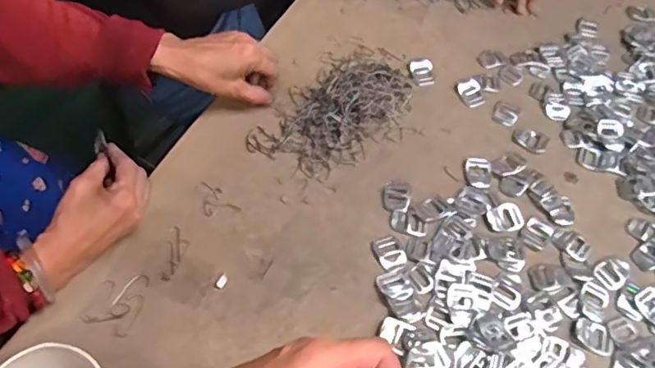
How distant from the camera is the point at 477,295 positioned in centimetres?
55.2

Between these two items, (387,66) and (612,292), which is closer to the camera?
(612,292)

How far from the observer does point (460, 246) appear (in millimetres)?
583

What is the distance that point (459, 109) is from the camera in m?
0.695

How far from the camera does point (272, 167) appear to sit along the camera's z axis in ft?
2.065

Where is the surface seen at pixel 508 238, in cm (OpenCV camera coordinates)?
(18.9, 5.7, 59.8)

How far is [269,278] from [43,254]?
201 mm

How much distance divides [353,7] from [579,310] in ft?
1.570

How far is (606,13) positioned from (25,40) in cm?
74.8

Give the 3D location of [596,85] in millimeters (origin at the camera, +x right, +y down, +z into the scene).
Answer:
(342, -126, 731)

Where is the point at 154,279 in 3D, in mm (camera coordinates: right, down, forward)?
(-164, 91, 546)

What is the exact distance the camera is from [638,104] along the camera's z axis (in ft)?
2.355

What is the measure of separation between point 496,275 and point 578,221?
0.120 metres

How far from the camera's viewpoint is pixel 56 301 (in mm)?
520

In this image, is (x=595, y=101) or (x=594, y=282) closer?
(x=594, y=282)

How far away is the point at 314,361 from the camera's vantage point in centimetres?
30.4

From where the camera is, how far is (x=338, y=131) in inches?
25.85

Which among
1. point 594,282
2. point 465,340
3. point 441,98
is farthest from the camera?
point 441,98

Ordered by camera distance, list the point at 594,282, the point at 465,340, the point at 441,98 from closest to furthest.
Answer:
the point at 465,340 < the point at 594,282 < the point at 441,98

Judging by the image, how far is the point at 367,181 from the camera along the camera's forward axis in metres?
0.628

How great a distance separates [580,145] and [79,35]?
567mm

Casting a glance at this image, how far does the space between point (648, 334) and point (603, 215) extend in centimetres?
13.2
